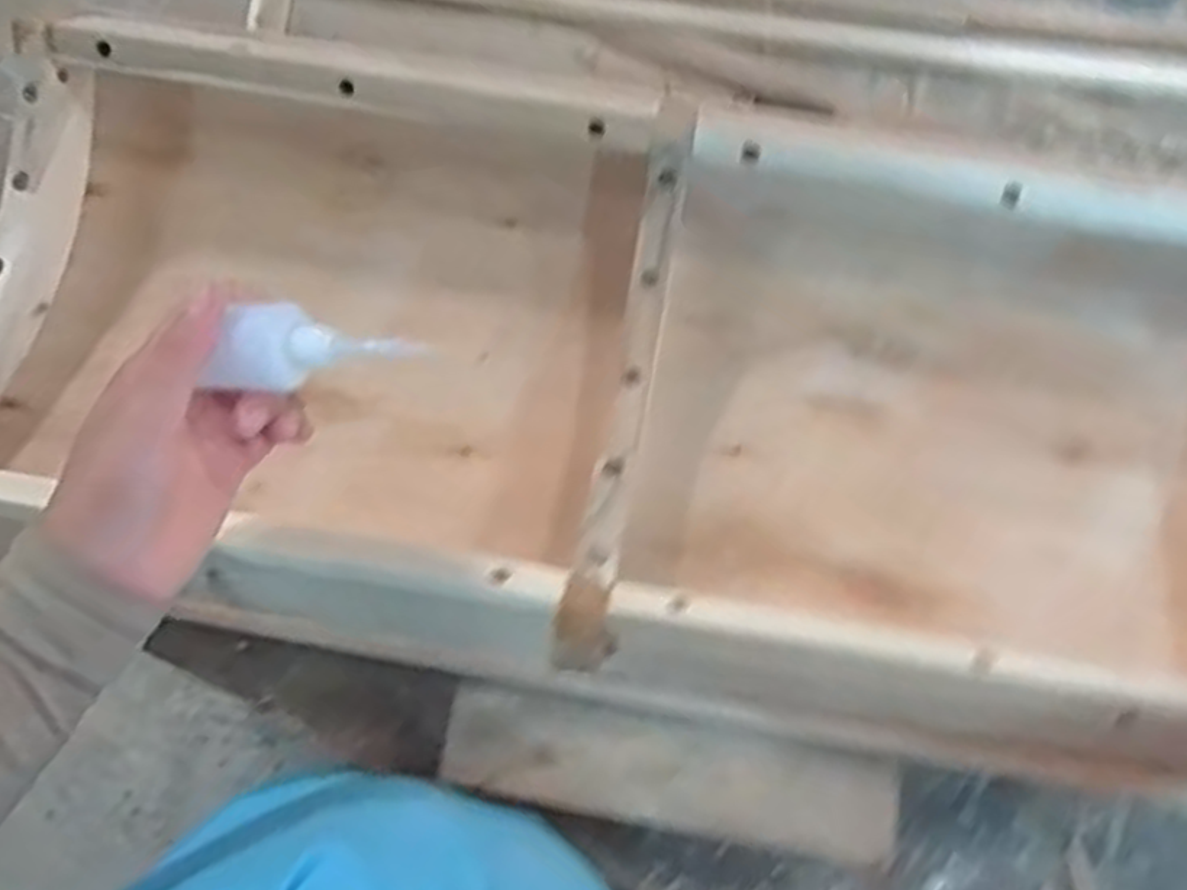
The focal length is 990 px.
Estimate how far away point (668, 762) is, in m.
0.44
